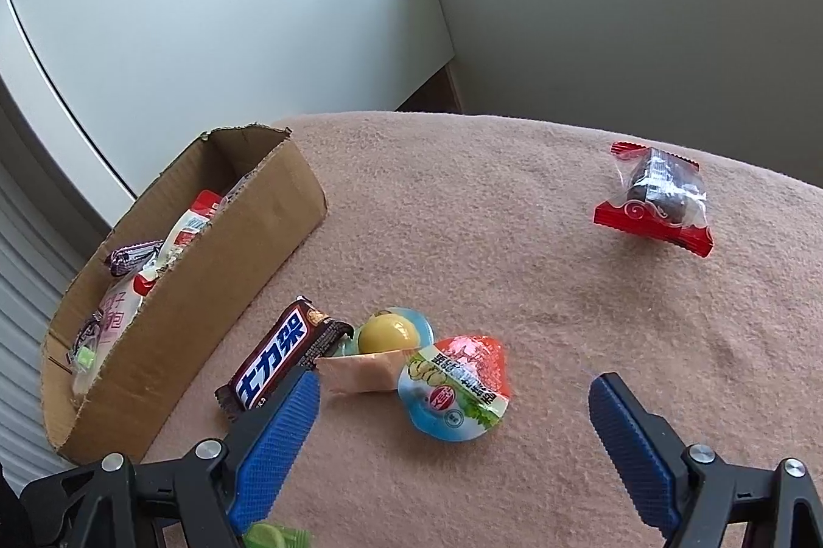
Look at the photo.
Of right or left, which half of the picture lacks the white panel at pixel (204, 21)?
right

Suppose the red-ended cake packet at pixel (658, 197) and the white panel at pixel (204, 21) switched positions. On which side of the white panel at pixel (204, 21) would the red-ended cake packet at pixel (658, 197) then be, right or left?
left

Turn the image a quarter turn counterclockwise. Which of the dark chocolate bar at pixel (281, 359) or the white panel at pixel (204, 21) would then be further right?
the dark chocolate bar

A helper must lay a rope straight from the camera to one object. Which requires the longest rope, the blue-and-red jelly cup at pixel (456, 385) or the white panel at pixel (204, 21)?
the white panel

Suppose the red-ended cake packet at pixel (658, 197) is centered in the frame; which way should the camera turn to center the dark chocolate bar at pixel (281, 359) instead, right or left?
left

